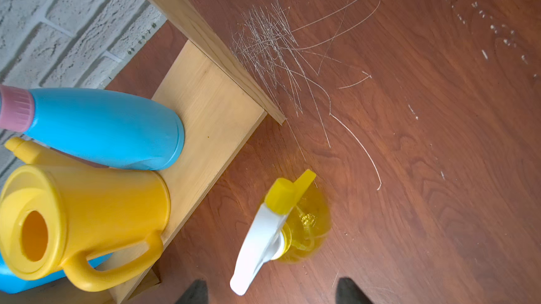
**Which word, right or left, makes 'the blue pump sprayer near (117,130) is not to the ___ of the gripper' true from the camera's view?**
right

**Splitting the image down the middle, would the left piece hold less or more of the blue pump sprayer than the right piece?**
more

